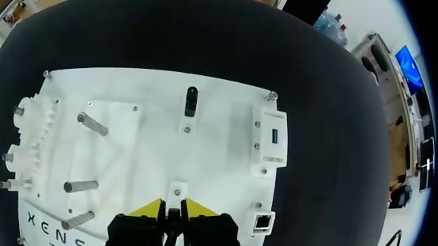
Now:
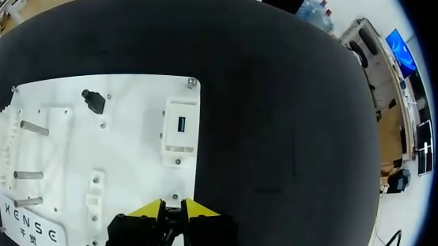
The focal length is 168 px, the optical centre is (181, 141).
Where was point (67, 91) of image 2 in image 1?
[128, 84]
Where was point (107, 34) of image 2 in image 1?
[171, 29]
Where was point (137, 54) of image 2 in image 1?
[211, 58]
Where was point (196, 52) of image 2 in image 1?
[266, 65]
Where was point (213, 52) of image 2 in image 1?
[279, 67]
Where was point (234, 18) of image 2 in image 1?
[288, 35]
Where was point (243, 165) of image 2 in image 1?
[305, 174]
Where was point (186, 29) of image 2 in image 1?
[253, 40]
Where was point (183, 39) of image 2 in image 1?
[252, 50]
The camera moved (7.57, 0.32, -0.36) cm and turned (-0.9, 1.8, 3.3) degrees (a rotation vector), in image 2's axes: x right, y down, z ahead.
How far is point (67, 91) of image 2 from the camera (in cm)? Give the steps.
Match in image 1: (128, 84)
Lens distortion: too large to triangulate
Estimated depth: about 16.1 cm
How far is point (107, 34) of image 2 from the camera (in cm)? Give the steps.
Match in image 1: (171, 29)
Lens distortion: too large to triangulate
Estimated depth: about 18.4 cm
